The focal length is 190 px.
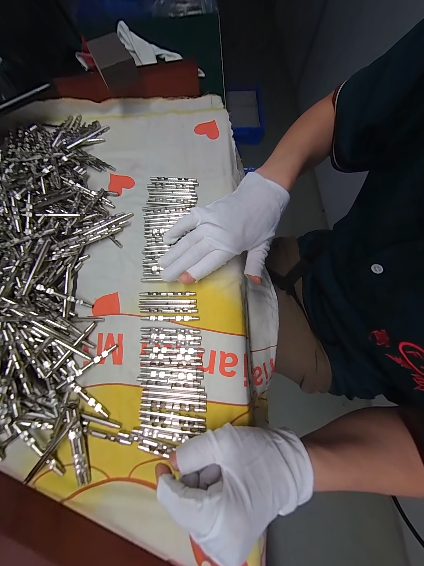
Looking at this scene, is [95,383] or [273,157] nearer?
[95,383]

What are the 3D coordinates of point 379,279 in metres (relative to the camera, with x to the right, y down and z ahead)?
(0.167, -0.004, 0.185)

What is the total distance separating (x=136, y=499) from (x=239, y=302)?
8.32 inches

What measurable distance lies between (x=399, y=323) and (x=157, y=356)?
0.241 m

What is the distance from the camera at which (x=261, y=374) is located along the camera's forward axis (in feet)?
0.940

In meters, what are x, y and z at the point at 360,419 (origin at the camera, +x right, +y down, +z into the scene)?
(0.182, 0.168, 0.229)

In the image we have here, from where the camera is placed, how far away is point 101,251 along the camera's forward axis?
248 mm

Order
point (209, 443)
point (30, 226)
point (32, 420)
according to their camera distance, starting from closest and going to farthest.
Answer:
point (209, 443)
point (32, 420)
point (30, 226)

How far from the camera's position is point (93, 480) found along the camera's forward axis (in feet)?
0.592

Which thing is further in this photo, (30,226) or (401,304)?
(30,226)

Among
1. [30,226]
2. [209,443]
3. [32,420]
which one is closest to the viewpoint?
[209,443]

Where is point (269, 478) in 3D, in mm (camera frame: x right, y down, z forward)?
(45, 153, 146)

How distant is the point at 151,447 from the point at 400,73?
445mm

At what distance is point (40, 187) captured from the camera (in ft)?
0.805

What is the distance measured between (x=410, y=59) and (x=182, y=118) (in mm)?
278

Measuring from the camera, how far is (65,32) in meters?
0.304

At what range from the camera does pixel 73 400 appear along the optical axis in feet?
0.651

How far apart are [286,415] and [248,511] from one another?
40.4 cm

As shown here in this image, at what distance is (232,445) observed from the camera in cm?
15.5

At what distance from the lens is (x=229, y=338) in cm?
21.4

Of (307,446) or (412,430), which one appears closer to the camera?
(307,446)

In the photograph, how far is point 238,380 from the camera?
0.202 m

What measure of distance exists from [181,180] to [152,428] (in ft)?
1.009
